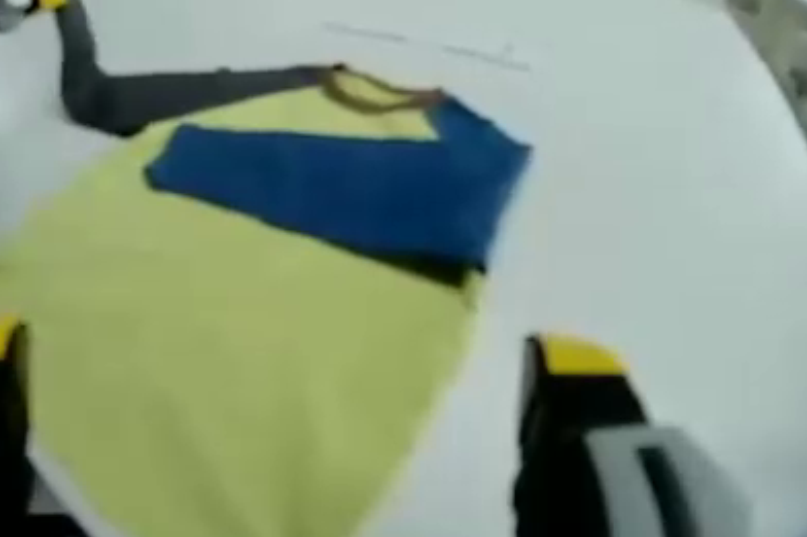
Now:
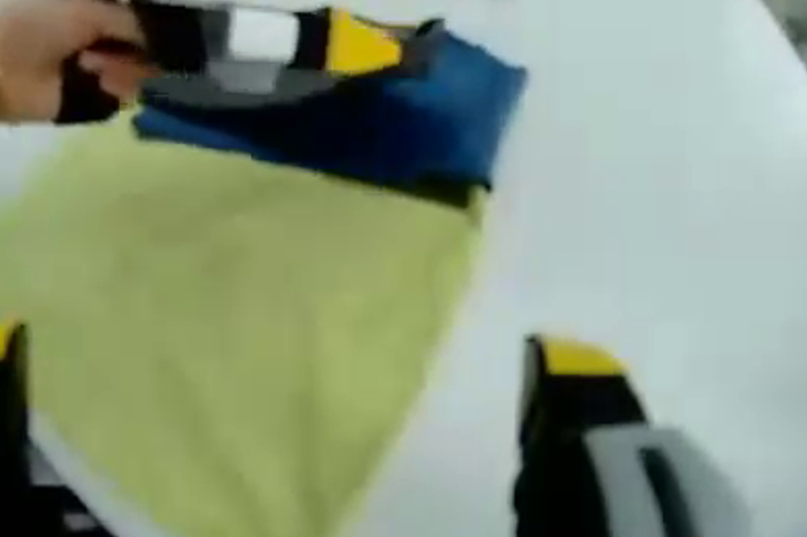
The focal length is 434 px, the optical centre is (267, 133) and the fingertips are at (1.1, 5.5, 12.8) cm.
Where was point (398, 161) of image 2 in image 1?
[396, 235]
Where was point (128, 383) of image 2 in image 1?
[127, 424]
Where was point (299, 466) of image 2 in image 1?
[288, 514]
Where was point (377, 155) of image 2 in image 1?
[376, 227]
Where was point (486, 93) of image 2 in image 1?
[489, 171]
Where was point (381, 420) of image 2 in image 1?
[369, 480]
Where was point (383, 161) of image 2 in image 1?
[382, 234]
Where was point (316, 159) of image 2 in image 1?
[318, 227]
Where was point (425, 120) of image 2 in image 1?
[426, 195]
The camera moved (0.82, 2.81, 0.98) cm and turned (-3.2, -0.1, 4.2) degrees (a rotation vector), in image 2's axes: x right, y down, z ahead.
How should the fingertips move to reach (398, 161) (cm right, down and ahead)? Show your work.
Match in image 1: (396, 235)
Lens distortion: too large to triangulate
Estimated depth ≈ 27.0 cm
Right of the camera ≈ 8.4 cm
Down from the camera ≈ 1.8 cm
From the fingertips = (right, down, depth) − fingertips = (8.4, 1.8, 27.0) − (1.1, 5.5, 12.8) = (7.3, -3.7, 14.2) cm
Between the fingers? no
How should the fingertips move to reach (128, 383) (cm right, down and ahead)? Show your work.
Match in image 1: (127, 424)
Lens distortion: too large to triangulate
Estimated depth ≈ 19.5 cm
Right of the camera ≈ -7.4 cm
Down from the camera ≈ 13.4 cm
From the fingertips = (right, down, depth) − fingertips = (-7.4, 13.4, 19.5) − (1.1, 5.5, 12.8) = (-8.5, 7.9, 6.7) cm
Between the fingers? no
